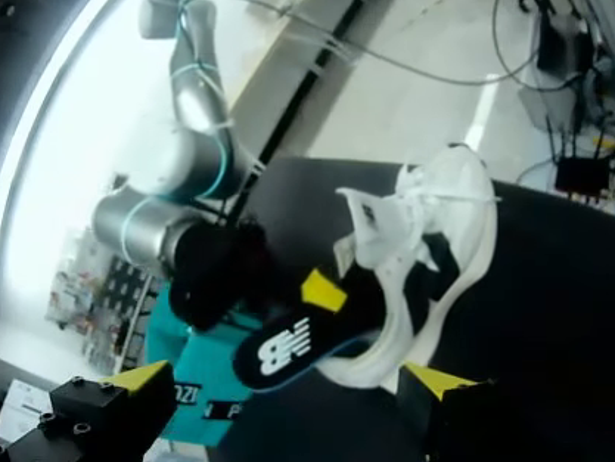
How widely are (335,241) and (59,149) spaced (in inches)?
122.65

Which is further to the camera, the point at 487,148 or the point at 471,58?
the point at 471,58

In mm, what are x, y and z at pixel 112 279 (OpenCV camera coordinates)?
(-1838, 441, 2513)

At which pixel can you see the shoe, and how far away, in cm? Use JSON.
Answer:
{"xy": [441, 235], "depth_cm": 28.0}

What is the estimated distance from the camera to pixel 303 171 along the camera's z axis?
28.71 inches

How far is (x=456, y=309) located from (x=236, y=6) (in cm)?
352.9

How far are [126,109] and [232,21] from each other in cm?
142.2

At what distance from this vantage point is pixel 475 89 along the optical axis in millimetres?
1356

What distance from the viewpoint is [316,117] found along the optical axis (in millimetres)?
2840

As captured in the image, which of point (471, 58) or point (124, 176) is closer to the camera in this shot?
point (471, 58)

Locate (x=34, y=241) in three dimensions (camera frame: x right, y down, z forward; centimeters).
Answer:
(-283.3, 5.5, 232.7)

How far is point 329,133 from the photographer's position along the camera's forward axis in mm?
2493

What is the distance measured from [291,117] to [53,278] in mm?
3184

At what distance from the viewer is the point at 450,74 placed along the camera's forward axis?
1.567m

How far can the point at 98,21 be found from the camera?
2067 millimetres

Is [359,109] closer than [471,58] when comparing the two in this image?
No

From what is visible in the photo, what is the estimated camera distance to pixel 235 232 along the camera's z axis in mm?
312

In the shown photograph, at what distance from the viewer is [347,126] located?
2303mm
